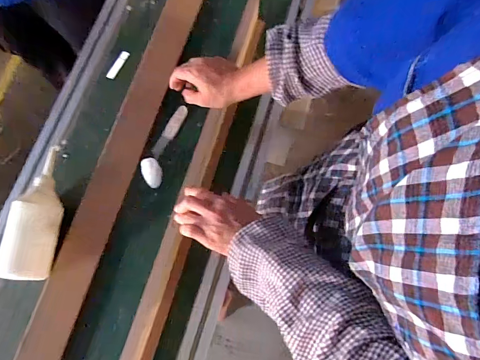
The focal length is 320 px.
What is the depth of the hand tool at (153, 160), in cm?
53.3
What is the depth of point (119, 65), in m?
0.599
